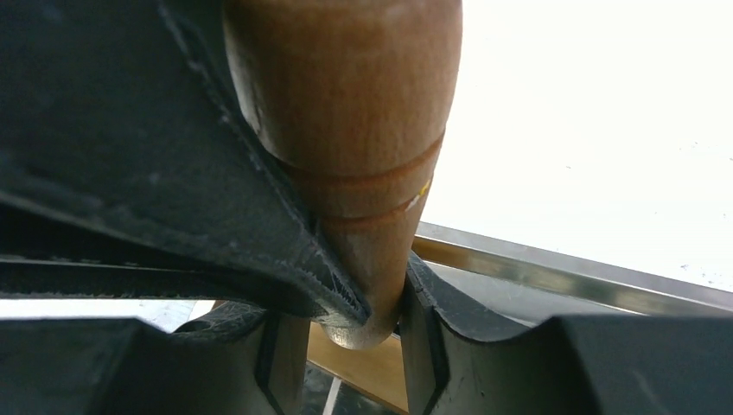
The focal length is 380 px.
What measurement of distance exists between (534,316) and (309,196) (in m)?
0.185

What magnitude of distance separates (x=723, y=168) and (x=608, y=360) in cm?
29.9

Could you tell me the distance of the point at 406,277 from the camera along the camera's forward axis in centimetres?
10.9

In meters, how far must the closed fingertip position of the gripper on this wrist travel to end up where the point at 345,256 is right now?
0.076

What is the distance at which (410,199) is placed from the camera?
0.066 meters

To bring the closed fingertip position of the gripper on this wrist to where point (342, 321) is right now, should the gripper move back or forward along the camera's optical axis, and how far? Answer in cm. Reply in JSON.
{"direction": "back", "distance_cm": 6.7}

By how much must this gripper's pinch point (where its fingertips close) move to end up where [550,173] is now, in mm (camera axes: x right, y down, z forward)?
(126, -40, 96)

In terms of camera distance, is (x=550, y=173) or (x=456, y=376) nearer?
(x=456, y=376)

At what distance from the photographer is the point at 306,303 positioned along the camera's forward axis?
6.6 centimetres

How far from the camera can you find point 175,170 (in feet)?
0.111

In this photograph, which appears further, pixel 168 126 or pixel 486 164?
pixel 486 164

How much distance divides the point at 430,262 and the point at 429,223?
0.025 m

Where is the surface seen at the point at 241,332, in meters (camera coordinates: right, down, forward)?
(-0.021, 0.021, 0.064)

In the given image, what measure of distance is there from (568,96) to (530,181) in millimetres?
86

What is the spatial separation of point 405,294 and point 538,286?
131mm

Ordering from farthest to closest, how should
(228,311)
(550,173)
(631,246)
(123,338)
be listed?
(550,173), (631,246), (228,311), (123,338)

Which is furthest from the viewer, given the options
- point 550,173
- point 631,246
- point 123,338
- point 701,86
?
point 701,86

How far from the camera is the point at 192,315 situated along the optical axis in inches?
8.56

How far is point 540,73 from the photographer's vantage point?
0.956 ft

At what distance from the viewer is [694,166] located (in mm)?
241

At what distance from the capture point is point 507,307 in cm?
20.6

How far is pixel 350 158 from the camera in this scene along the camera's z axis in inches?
2.12

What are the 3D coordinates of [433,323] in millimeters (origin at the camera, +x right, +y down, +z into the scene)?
(15, 24, 78)

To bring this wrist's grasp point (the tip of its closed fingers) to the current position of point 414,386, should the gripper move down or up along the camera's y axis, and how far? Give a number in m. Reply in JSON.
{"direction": "down", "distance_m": 0.029}

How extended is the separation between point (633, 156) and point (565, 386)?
272 mm

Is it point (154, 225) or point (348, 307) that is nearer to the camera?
point (154, 225)

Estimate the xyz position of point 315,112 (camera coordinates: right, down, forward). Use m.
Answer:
(-0.006, -0.012, 0.049)
